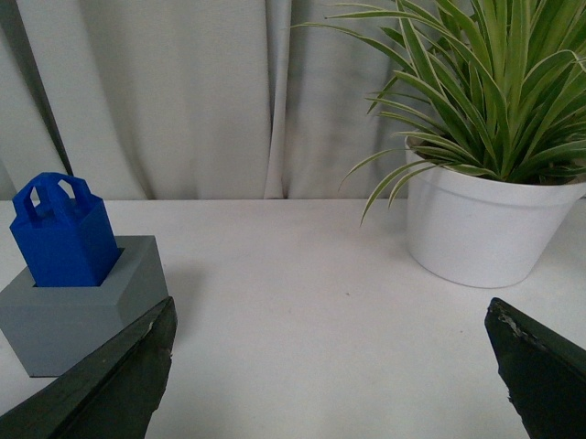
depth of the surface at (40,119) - 49 cm
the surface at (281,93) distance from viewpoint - 47 cm
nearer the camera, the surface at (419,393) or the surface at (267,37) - the surface at (419,393)
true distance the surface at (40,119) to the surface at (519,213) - 59 cm
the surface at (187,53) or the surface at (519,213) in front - the surface at (519,213)
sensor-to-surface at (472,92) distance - 35 cm
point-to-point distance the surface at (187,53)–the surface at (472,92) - 34 cm
